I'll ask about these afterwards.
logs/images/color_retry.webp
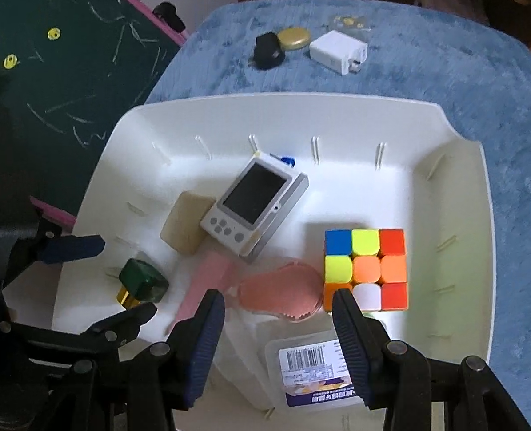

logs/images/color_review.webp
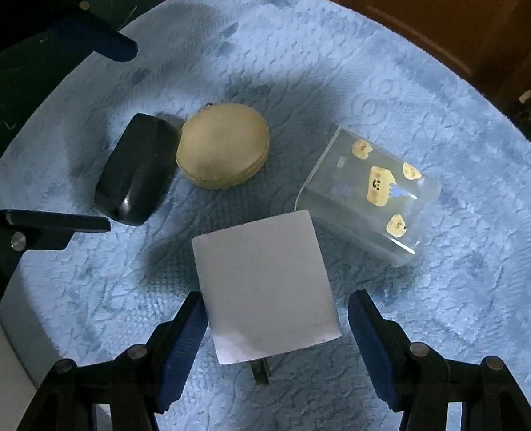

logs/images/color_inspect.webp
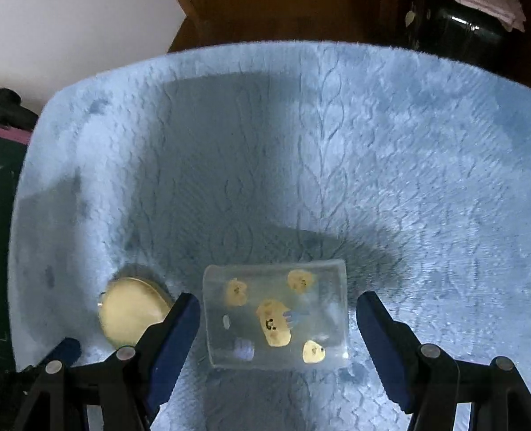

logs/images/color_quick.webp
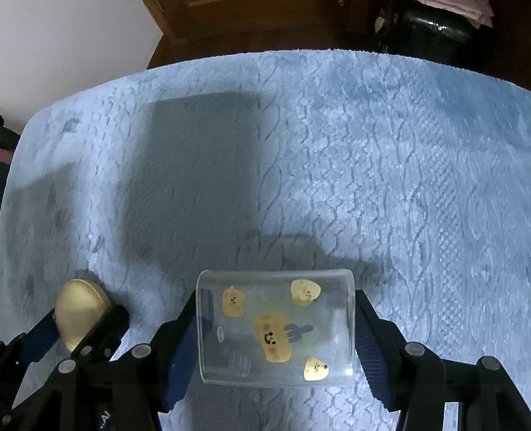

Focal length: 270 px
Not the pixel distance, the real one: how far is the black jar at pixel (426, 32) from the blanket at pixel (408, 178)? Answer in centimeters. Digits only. 65.8
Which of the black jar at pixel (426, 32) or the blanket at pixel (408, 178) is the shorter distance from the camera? blanket
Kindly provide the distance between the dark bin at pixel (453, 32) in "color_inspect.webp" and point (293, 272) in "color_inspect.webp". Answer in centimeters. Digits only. 74.4
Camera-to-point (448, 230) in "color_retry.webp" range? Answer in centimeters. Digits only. 17.9
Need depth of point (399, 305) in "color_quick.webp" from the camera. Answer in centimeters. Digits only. 11.8
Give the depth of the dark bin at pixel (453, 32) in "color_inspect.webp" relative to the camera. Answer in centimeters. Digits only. 44.4
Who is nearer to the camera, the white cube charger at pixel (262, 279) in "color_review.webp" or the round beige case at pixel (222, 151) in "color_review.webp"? white cube charger
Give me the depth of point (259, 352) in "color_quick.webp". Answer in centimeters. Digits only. 9.7
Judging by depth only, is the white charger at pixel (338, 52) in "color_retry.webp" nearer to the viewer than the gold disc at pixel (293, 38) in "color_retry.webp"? Yes
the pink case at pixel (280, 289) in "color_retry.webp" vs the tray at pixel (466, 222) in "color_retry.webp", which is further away pink case
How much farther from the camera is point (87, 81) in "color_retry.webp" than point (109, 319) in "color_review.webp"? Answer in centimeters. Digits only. 27.0
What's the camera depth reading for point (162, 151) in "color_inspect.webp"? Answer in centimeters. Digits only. 15.6
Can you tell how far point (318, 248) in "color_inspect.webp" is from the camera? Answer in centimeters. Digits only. 12.8
